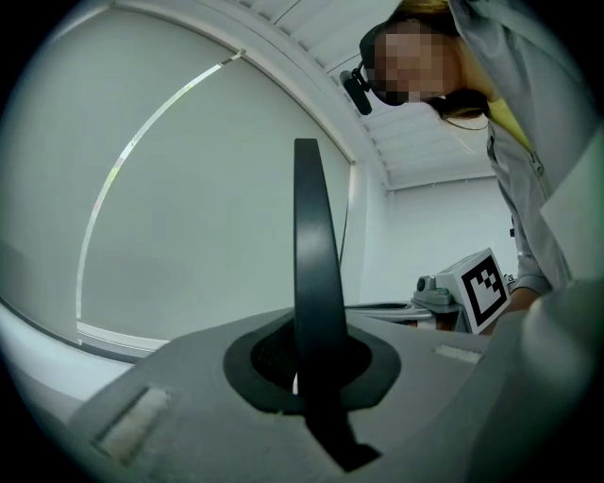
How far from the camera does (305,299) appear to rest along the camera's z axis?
0.234ft

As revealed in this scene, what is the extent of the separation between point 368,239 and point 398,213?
1.201 m

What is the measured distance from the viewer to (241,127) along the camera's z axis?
67.3cm

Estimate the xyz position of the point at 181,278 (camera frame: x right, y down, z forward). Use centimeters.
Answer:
(-49.6, 16.8, 47.4)

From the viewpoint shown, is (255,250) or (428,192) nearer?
(255,250)

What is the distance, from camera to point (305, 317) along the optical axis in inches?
2.75

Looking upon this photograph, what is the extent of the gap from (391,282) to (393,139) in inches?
79.03

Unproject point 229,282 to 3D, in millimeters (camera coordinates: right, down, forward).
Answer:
(-347, 213, 627)

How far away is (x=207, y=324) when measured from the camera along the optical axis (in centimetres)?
52.3

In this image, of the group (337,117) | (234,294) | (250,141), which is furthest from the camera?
(337,117)

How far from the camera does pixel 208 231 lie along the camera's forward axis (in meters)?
0.569

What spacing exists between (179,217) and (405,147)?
2.478 metres

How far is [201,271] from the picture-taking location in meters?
0.537

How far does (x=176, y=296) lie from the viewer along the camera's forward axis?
0.446m

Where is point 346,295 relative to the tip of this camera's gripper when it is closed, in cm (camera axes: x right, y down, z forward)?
(42.2, 50.2, 117.6)

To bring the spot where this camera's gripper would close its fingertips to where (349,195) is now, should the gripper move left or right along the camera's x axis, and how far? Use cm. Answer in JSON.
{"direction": "right", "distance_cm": 55.3}

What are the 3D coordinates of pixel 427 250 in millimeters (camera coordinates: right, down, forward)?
(1798, 175, 1650)

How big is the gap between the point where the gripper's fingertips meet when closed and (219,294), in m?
0.651

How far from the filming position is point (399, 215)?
2057 millimetres

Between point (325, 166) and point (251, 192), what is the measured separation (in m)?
0.849

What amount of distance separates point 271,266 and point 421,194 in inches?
100.21

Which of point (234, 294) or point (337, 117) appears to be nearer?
point (234, 294)

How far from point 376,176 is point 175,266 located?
2332 millimetres

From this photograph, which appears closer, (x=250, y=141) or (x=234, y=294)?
(x=234, y=294)

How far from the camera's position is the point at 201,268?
539 mm

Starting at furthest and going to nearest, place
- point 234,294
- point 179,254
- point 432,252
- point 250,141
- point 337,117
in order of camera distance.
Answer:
point 432,252
point 337,117
point 250,141
point 234,294
point 179,254

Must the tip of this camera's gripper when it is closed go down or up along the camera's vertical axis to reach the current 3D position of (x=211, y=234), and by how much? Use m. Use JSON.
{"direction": "up", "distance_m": 0.071}
